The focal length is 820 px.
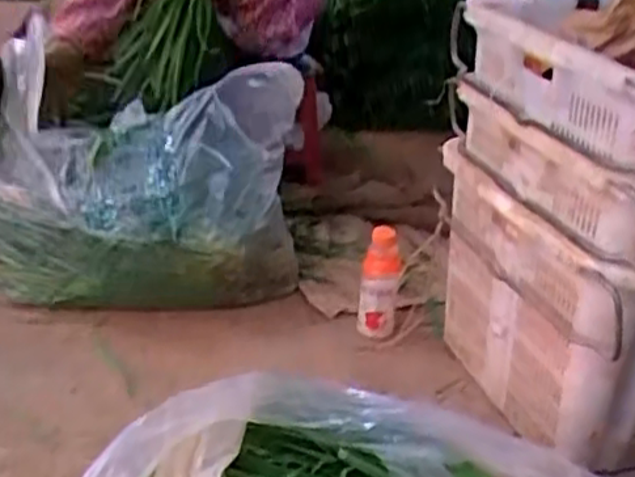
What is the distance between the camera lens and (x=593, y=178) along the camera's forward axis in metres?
0.914

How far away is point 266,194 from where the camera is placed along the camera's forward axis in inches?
55.71

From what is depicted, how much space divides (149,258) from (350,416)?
0.539 m

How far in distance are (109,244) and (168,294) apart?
0.128 m

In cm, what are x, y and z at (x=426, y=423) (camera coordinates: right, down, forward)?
(11.8, 20.2, 87.8)

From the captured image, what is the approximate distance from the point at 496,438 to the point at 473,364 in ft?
1.542

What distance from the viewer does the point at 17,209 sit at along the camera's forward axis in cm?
135.0

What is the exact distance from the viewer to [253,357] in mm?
1357

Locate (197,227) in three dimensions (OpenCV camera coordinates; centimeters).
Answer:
(-19.1, -1.7, 132.6)

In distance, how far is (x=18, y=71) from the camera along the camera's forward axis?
1398 mm

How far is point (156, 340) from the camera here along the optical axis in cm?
133.2

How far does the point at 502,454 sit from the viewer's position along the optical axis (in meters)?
0.874

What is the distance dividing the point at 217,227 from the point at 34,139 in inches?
13.30

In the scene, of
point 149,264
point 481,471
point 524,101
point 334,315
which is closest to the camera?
point 481,471

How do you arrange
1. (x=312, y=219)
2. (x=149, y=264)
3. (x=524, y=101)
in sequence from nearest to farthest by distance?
(x=524, y=101) → (x=149, y=264) → (x=312, y=219)

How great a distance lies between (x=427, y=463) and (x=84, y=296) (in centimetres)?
71.2

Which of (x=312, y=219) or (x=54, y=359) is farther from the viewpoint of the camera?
(x=312, y=219)

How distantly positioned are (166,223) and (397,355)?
0.433m

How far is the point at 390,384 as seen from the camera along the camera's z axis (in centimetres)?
135.6

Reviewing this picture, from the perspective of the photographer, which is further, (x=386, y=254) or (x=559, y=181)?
(x=386, y=254)

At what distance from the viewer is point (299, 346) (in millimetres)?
1379

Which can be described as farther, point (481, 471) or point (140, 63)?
point (140, 63)

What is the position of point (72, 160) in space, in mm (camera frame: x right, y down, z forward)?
(-386, -123, 1339)
